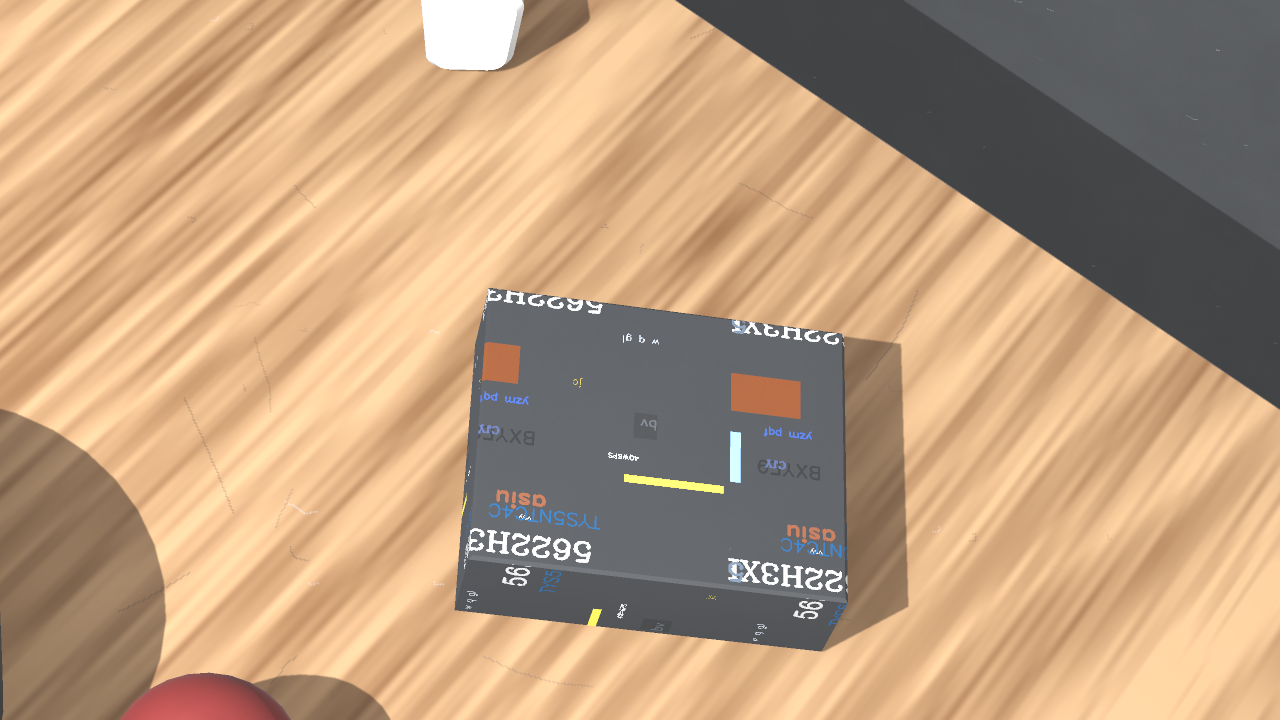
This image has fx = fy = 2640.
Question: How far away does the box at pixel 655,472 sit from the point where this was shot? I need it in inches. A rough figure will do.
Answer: 24

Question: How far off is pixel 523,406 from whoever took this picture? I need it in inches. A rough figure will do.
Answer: 24

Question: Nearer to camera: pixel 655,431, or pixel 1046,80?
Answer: pixel 655,431

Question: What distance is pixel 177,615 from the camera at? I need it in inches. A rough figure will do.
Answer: 24

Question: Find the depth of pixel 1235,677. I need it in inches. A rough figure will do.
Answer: 25

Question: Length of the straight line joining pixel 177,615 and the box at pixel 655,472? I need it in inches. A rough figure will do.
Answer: 5

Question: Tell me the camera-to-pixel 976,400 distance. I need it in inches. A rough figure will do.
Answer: 27

